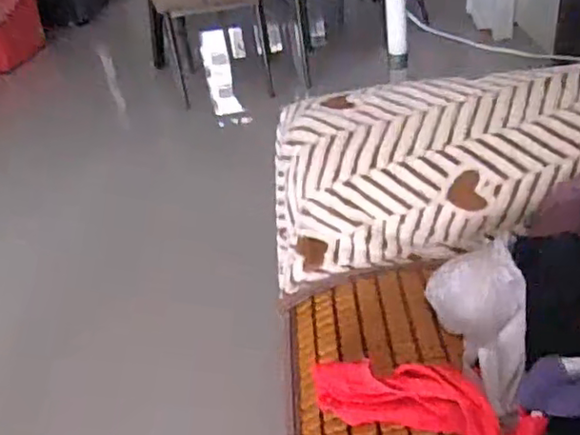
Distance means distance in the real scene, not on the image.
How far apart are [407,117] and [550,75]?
0.25m

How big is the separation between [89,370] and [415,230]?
4.886ft

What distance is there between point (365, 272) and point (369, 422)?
282 millimetres

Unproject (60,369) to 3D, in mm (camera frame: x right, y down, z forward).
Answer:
(-744, 497, 2002)

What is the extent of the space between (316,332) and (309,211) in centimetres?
20.1

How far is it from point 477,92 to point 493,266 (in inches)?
14.32

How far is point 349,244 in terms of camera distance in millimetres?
936

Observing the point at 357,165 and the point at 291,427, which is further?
the point at 357,165

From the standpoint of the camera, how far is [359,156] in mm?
933

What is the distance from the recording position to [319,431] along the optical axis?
71.2 centimetres

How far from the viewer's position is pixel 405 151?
92.7 centimetres

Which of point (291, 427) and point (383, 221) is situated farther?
point (383, 221)

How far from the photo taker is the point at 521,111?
0.92 metres

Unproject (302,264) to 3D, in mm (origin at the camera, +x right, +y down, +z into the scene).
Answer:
(20, 75, 962)

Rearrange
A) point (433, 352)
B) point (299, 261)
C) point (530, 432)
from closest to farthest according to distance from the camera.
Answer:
1. point (530, 432)
2. point (433, 352)
3. point (299, 261)

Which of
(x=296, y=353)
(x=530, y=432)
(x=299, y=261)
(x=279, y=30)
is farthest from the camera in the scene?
(x=279, y=30)

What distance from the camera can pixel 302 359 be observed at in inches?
32.42

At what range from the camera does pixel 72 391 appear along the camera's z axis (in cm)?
206.5

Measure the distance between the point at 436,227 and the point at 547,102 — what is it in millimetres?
265

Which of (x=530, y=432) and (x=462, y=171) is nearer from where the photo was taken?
(x=530, y=432)

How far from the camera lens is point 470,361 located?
2.308ft

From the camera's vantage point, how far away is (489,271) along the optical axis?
0.74m

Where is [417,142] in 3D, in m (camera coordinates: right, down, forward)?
(0.199, -0.117, 0.929)
